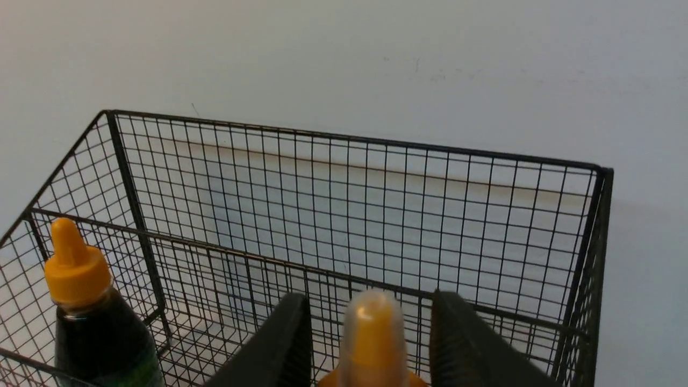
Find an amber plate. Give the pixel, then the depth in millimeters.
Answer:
No amber plate in view
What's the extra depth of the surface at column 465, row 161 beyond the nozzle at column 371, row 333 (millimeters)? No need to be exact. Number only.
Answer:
248
